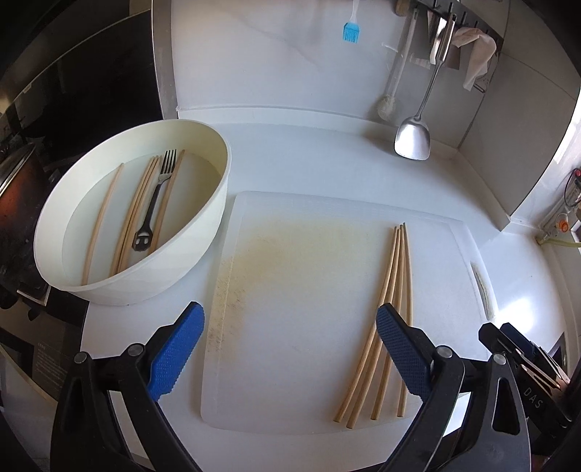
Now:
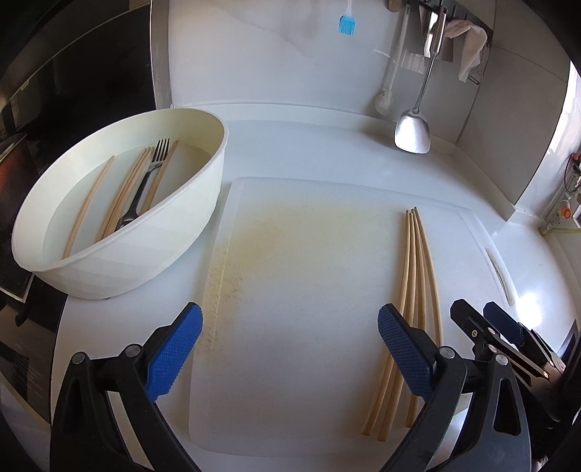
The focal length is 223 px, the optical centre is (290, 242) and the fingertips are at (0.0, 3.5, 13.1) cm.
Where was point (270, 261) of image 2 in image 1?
[269, 276]
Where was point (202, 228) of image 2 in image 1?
[210, 242]
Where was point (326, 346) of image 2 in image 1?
[312, 349]
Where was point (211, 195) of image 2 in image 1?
[218, 216]
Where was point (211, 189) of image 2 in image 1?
[218, 211]
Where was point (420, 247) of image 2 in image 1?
[403, 263]
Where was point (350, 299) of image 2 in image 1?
[335, 310]
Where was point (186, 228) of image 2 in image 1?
[197, 249]
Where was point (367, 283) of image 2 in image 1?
[352, 297]
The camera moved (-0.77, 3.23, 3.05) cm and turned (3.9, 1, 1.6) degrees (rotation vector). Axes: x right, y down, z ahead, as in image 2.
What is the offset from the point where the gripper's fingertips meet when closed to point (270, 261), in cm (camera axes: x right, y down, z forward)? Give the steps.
Match in image 1: (269, 276)
Lens distortion: small
Corrected for the turn = (269, 276) rotated by (-3.9, -1, -1.6) degrees = (266, 292)
Shift in y = 292 − 261 = 31 px
Pixels from centre = 292 − 242 = 50 px
Depth = (focal length × move down − pixels from centre × move ahead) ÷ shift = (223 × 3.23 − 50 × 3.05) ÷ 31 = (720.29 − 152.5) ÷ 31 = 567.79 ÷ 31 = 18.3 cm
Right of the camera = (x − centre x) × depth ÷ focal length = (270 − 290) × 18.3 ÷ 223 = -1.6 cm
Down from the camera = (y − centre y) × depth ÷ focal length = (261 − 242) × 18.3 ÷ 223 = 1.6 cm
Offset = (right, down, depth) − fingertips = (-1.6, 1.6, 18.3) − (0.0, 3.5, 13.1) = (-1.6, -1.9, 5.2) cm
Between the fingers? no
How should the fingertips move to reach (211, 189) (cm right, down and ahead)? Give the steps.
Match in image 1: (218, 211)
Lens distortion: too large to triangulate
Depth by eye ≈ 17.6 cm
Right of the camera ≈ -6.7 cm
Down from the camera ≈ -4.5 cm
Offset = (right, down, depth) − fingertips = (-6.7, -4.5, 17.6) − (0.0, 3.5, 13.1) = (-6.7, -8.0, 4.5) cm
Between the fingers? no
